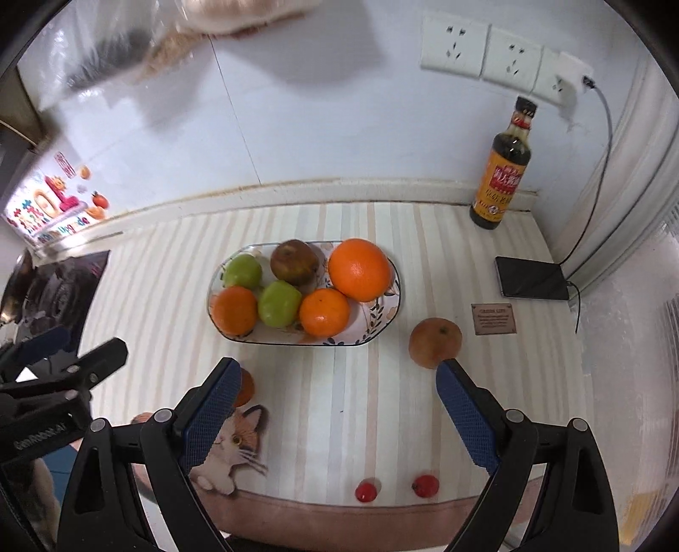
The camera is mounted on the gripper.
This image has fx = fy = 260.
Operator: Can you tell how far pixel x=134, y=410 is from the camera?
A) 306 mm
B) 919 mm
C) 1592 mm
D) 530 mm
Robot: A
Operator: What's the spatial distance between pixel x=134, y=410 and pixel x=430, y=460?
A) 957 mm
B) 4195 mm
C) 457 mm
D) 2003 mm
Robot: C
Operator: Estimate the distance between the camera and pixel x=337, y=365.
A) 218 mm
B) 143 mm
C) 331 mm
Robot: C
Operator: Distance of pixel x=256, y=101 from the lens?
A) 550 mm
B) 295 mm
Robot: B
Operator: I'd like to know which is nearer the camera: pixel x=430, y=460 or pixel x=411, y=164.
A) pixel x=411, y=164
B) pixel x=430, y=460
Robot: B
Operator: Calculate the distance from pixel x=502, y=168 to pixel x=411, y=164.
A) 155 mm
B) 89 mm
Robot: A
